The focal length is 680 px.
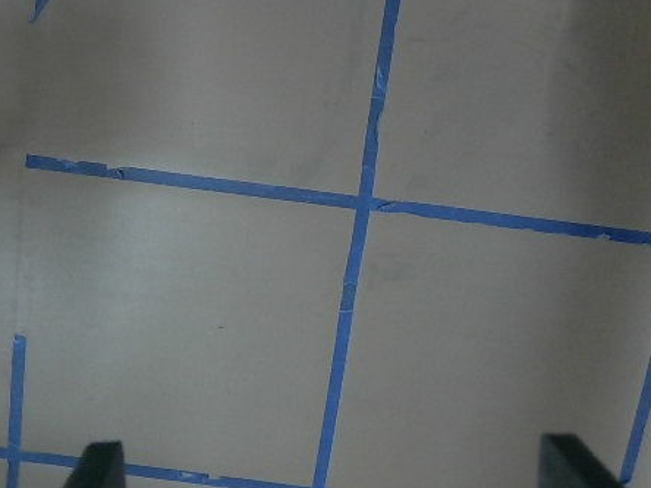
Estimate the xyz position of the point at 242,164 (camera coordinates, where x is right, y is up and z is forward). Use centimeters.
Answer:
(-6.0, 5.7, 48.8)

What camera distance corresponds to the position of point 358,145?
1.600 feet

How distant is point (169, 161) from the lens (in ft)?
1.591

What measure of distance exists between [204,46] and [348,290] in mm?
206

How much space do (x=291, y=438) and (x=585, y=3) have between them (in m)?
0.383

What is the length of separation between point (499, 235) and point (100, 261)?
0.295 metres

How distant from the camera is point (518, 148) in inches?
19.39

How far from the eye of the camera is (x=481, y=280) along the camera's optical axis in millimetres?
515

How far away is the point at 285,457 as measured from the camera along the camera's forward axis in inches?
21.46

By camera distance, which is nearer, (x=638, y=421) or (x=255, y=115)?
(x=255, y=115)

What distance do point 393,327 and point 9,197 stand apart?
30.2cm

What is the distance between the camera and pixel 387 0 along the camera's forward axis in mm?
464

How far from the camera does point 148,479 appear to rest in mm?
546

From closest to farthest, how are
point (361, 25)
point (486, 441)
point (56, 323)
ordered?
1. point (361, 25)
2. point (56, 323)
3. point (486, 441)

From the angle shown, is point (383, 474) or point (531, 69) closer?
point (531, 69)

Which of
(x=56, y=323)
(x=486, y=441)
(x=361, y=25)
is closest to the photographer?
(x=361, y=25)

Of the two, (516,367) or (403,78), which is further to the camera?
(516,367)

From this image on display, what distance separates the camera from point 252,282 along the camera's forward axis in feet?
1.670

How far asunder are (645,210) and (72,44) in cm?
42.6

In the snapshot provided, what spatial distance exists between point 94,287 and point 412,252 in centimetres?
23.9

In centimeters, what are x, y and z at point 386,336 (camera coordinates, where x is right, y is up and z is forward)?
(4.5, -6.9, 52.3)

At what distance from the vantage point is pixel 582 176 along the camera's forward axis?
0.499 metres

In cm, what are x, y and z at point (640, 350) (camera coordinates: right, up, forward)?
(23.5, -8.0, 53.4)
